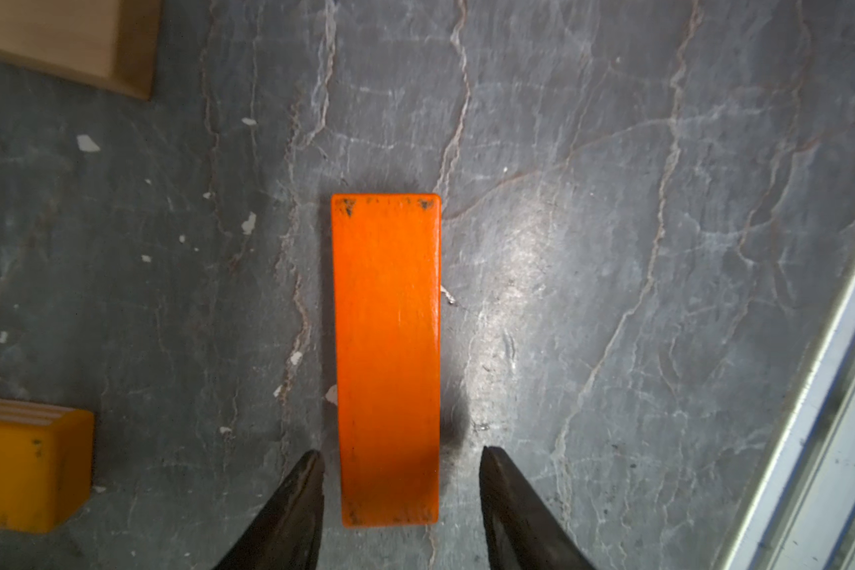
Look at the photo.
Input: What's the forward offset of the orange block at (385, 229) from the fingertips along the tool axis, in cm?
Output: 2.0 cm
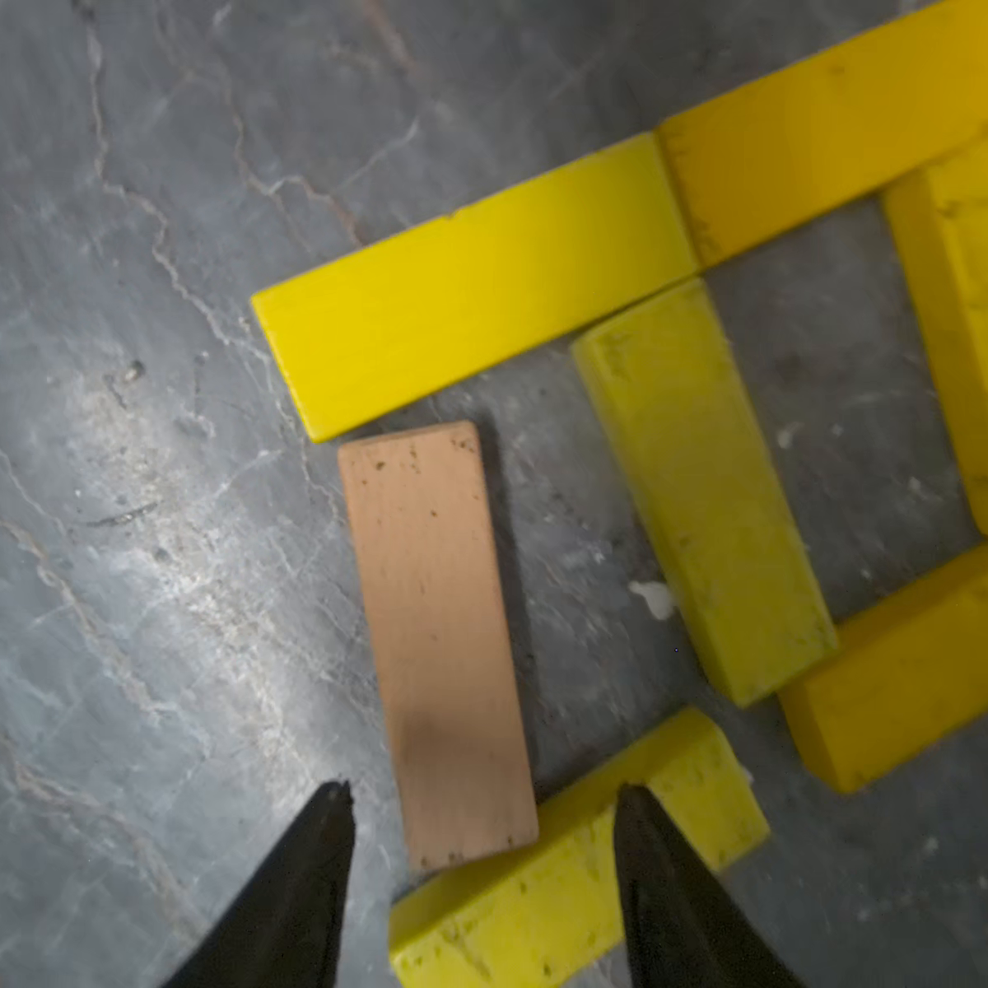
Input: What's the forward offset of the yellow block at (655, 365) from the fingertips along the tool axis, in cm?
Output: 5.4 cm
